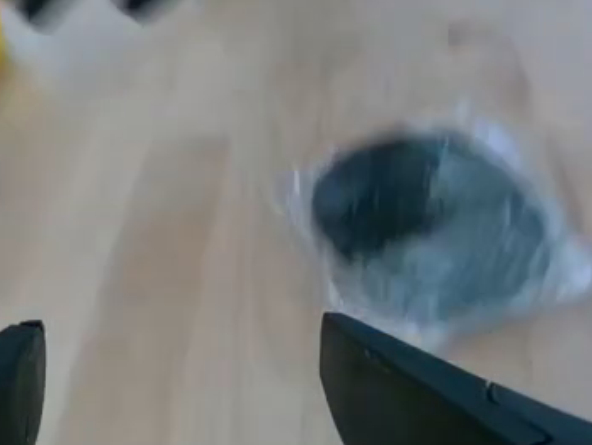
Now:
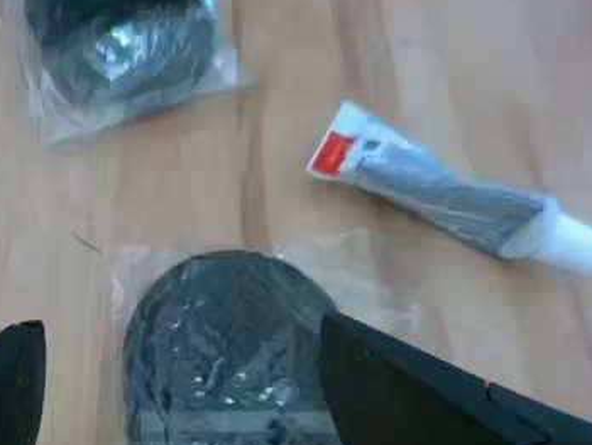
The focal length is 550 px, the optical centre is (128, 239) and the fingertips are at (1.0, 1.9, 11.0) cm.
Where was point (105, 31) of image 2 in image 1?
[409, 233]
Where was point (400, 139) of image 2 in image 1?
out of view
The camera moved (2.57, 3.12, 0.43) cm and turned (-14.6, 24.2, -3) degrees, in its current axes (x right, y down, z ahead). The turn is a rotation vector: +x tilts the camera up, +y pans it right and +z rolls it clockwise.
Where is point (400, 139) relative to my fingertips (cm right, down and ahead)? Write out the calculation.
Match in image 1: out of view, so can't triangulate
Depth: about 20.0 cm
Right of the camera = (x - centre x) * depth / focal length = (400 - 128) * 20.0 / 550 = 9.9 cm
Down from the camera = (y - centre y) * depth / focal length = (139 - 239) * 20.0 / 550 = -3.6 cm
From the fingertips = (right, down, depth) - fingertips = (9.9, -3.6, 20.0) - (1.0, 1.9, 11.0) = (8.9, -5.5, 9.0) cm
Would the fingertips close on that exact spot? no
